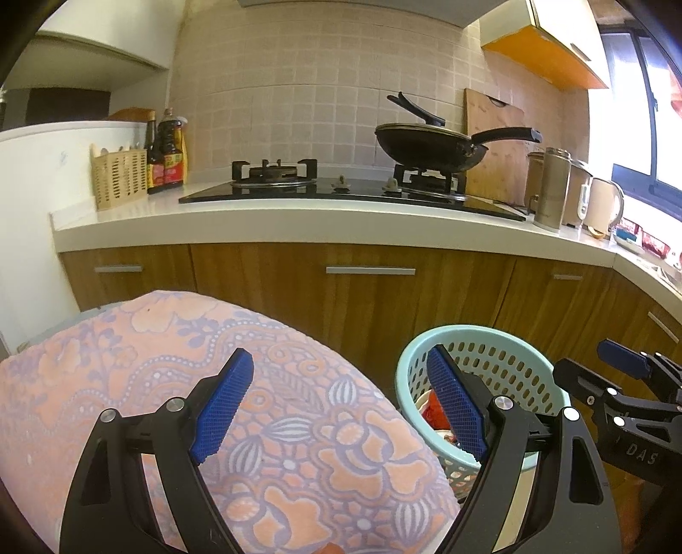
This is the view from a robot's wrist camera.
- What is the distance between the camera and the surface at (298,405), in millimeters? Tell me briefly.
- 198 millimetres from the camera.
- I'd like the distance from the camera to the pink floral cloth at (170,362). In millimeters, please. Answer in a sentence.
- It's roughly 215 millimetres from the lens.
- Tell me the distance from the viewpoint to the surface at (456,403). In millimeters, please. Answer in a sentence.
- It's about 82 millimetres away.
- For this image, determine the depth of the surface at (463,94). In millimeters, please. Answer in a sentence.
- The surface at (463,94) sits about 747 millimetres away.
